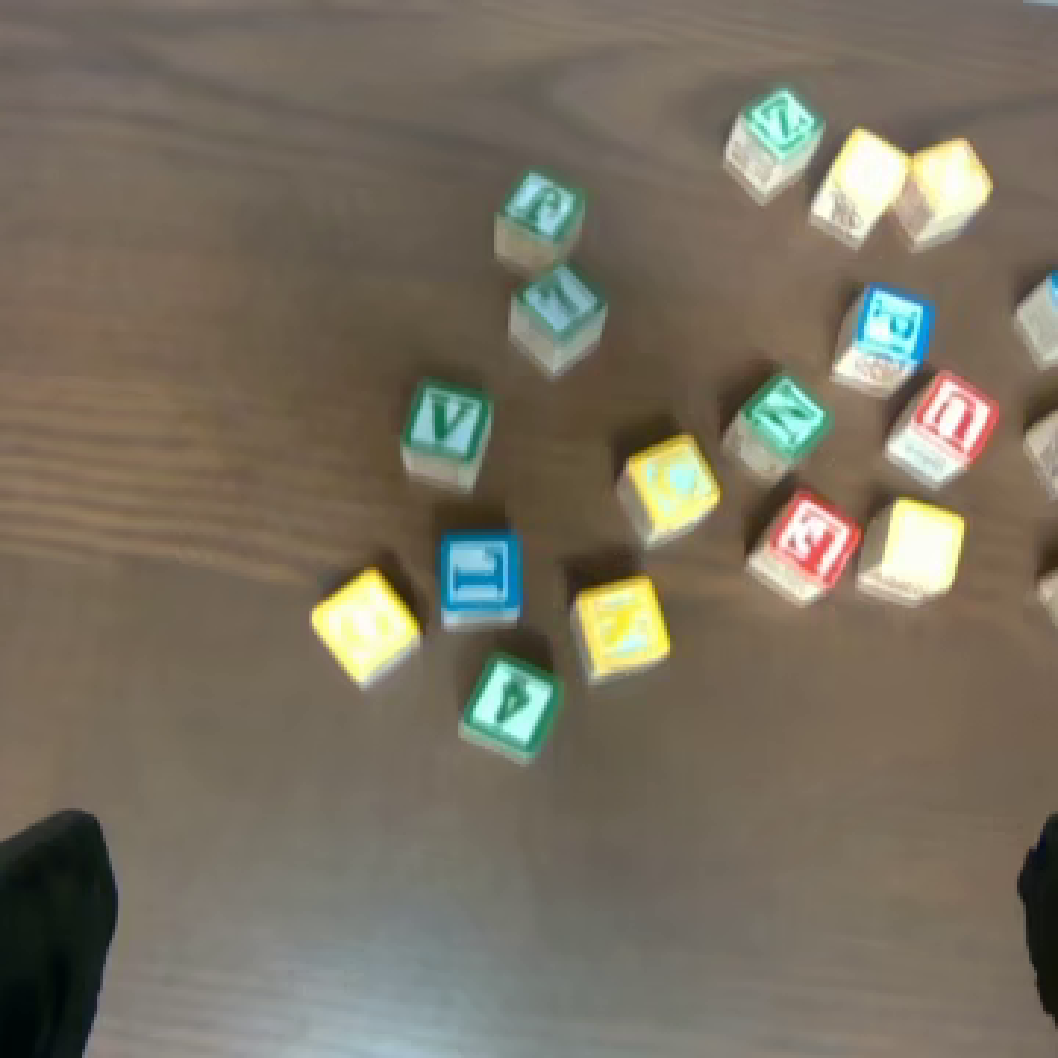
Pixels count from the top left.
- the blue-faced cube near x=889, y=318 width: 4 cm
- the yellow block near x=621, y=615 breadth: 3 cm
